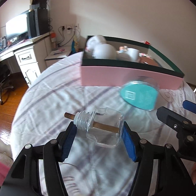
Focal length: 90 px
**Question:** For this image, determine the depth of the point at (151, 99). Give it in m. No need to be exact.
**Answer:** 0.13m

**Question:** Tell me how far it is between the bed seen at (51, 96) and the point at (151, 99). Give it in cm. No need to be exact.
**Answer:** 17cm

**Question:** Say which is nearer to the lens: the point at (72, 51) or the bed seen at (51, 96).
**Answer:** the bed seen at (51, 96)

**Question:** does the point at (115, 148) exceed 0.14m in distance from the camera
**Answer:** no

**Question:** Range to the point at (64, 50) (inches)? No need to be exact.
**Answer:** 38in

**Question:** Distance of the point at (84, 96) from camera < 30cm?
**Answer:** yes

